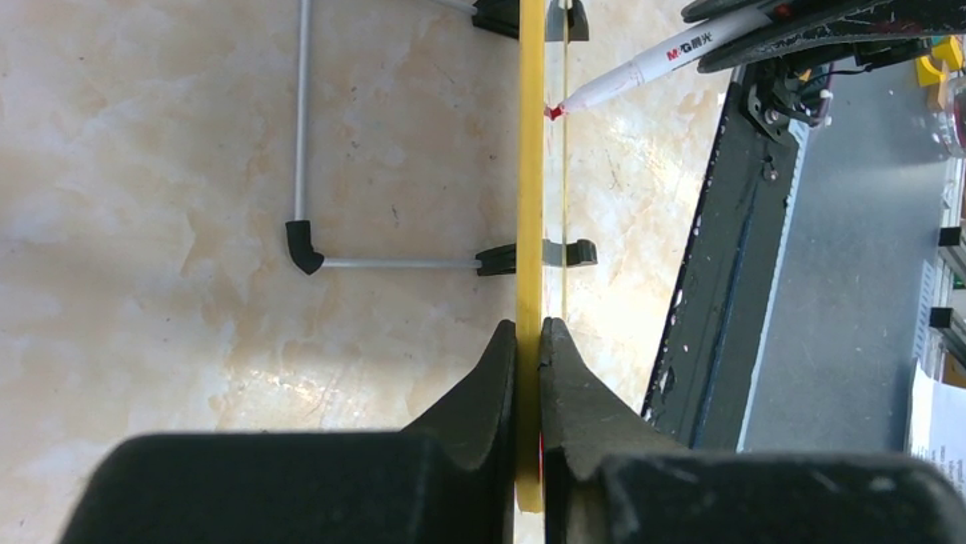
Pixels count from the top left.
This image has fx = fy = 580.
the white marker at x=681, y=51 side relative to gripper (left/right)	right
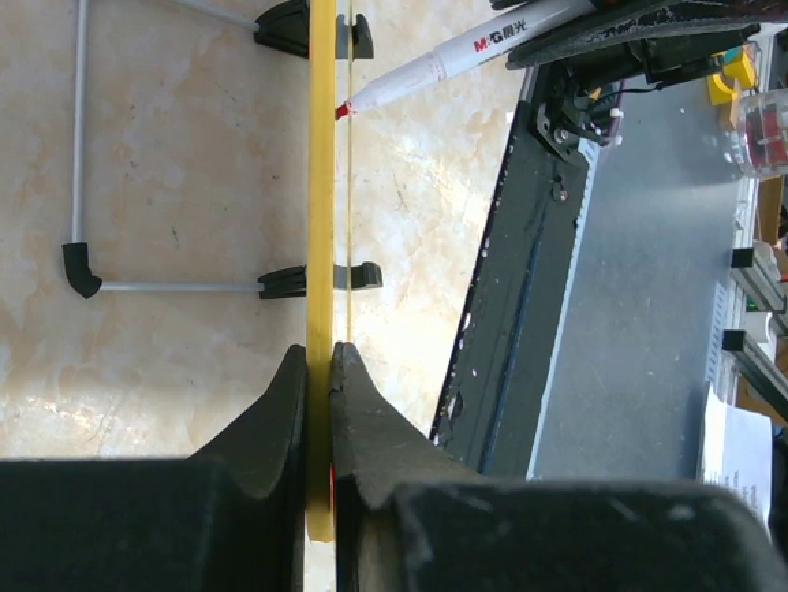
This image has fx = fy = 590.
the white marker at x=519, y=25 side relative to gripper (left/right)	right
